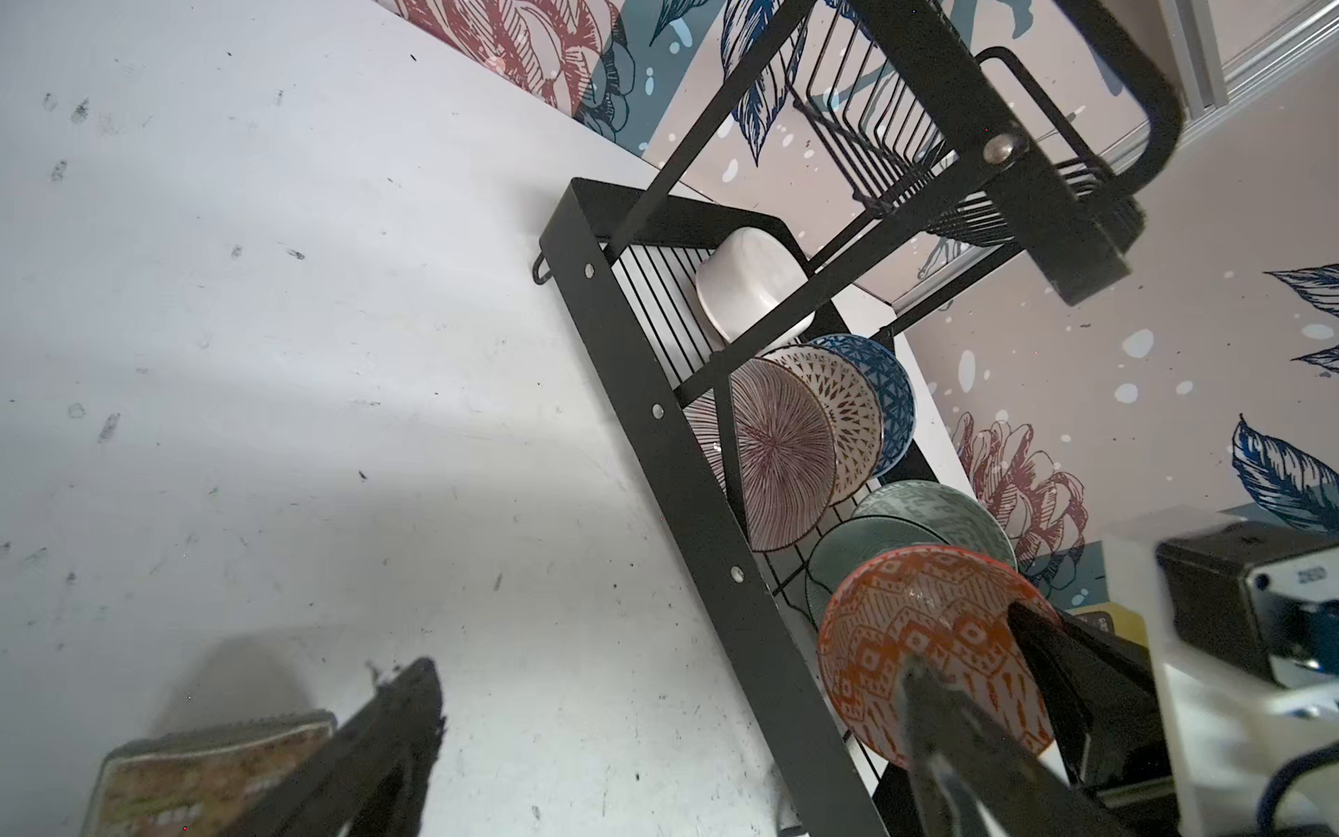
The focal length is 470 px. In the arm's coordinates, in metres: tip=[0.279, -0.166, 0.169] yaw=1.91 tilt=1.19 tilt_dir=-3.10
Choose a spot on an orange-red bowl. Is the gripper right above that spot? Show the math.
Orange-red bowl: pixel (912, 623)
Spot straight below the gripper: (439, 734)
Gap right in the image ≈ 0.219 m
Gap up in the image ≈ 0.049 m
Image right, in the arm's axes = (cos(yaw), sin(yaw)) = (cos(1.91), sin(1.91)) = (-0.333, 0.943)
Image up, in the arm's axes = (-sin(yaw), cos(yaw)) = (-0.943, -0.333)
Move = gap right × image right + gap up × image up = 0.219 × (-0.333, 0.943) + 0.049 × (-0.943, -0.333) = (-0.119, 0.190) m
Target = tip + move = (0.279, -0.166) + (-0.119, 0.190) = (0.160, 0.024) m
Length of the move = √((-0.119)² + 0.190²) = 0.224 m
Lined up (within 0.02 m)? 0.224 ≥ 0.02, so no
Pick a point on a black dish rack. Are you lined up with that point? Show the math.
Black dish rack: pixel (653, 405)
Spot straight below the gripper: (439, 734)
Gap right in the image ≈ 0.066 m
Gap up in the image ≈ 0.152 m
Image right, in the arm's axes = (cos(yaw), sin(yaw)) = (cos(1.91), sin(1.91)) = (-0.333, 0.943)
Image up, in the arm's axes = (-sin(yaw), cos(yaw)) = (-0.943, -0.333)
Move = gap right × image right + gap up × image up = 0.066 × (-0.333, 0.943) + 0.152 × (-0.943, -0.333) = (-0.165, 0.012) m
Target = tip + move = (0.279, -0.166) + (-0.165, 0.012) = (0.114, -0.154) m
Length of the move = √((-0.165)² + 0.012²) = 0.165 m
Lined up (within 0.02 m)? 0.165 ≥ 0.02, so no
